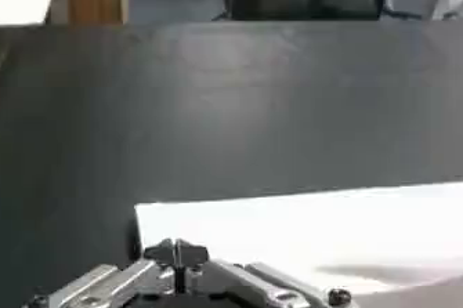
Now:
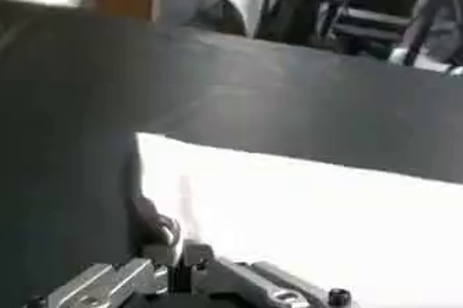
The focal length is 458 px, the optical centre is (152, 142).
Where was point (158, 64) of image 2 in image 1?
[131, 73]
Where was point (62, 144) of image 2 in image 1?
[63, 177]
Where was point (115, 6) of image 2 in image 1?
out of view
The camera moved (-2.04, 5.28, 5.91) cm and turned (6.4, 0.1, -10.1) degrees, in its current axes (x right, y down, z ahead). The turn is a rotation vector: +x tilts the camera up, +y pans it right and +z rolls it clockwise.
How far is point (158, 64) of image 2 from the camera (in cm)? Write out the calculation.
Match in image 1: (131, 73)
Lens distortion: small
With the camera's turn undone = (131, 73) rotated by (-6.4, -0.1, 10.1) degrees = (138, 122)
Disparity in y = 122 − 64 = 58 px
Pixels from centre = 122 − 142 = -20 px
Depth = (focal length × move down − pixels from centre × move ahead) / disparity = (458 × 5.28 − (-20) × 5.91) / 58 = (2418.24 − (-118.2)) / 58 = 2536.44 / 58 = 43.7 cm
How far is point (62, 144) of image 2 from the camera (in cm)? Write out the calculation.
Match in image 1: (63, 177)
Lens distortion: small
With the camera's turn undone = (63, 177) rotated by (-6.4, -0.1, 10.1) degrees = (52, 212)
Disparity in y = 212 − 144 = 68 px
Pixels from centre = 212 − 142 = 70 px
Depth = (focal length × move down − pixels from centre × move ahead) / disparity = (458 × 5.28 − 70 × 5.91) / 68 = (2418.24 − 413.7) / 68 = 2004.54 / 68 = 29.5 cm
